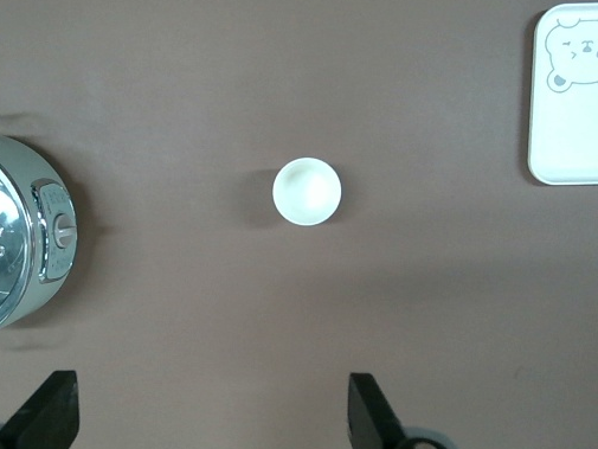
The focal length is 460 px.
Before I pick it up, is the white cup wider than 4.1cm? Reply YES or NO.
YES

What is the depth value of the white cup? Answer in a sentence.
The camera sees the white cup at a depth of 56.2cm.

